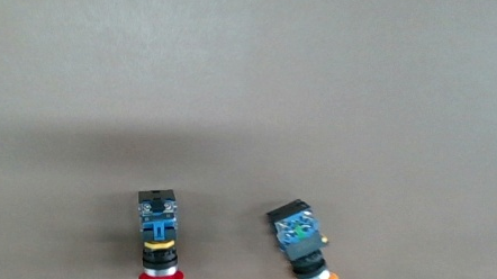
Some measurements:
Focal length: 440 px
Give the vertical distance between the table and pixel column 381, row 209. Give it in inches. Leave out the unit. 0.0
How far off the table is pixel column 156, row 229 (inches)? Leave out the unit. 1.3
